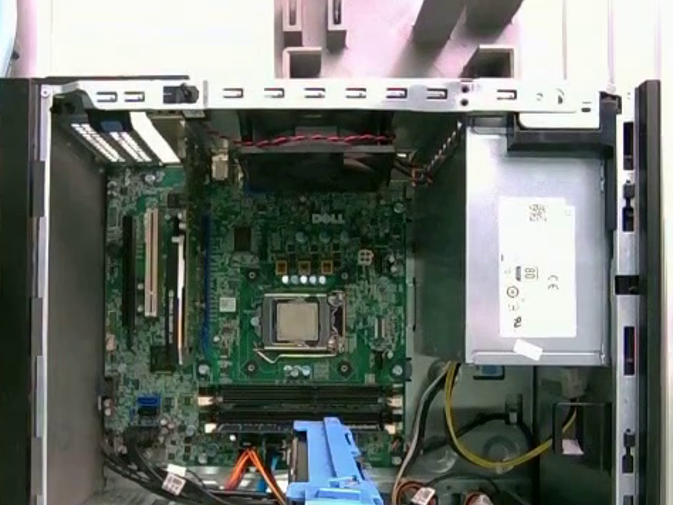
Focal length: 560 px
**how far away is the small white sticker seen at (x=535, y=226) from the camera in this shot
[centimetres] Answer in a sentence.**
From where the picture was taken, the small white sticker seen at (x=535, y=226) is about 31.2 centimeters away.

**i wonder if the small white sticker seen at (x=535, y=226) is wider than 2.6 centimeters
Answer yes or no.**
Yes

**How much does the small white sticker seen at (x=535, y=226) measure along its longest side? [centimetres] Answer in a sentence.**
In real life, the small white sticker seen at (x=535, y=226) is about 7.8 centimeters long.

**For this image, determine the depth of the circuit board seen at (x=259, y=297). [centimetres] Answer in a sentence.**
The distance from the camera to the circuit board seen at (x=259, y=297) comes out to 45.3 centimeters.

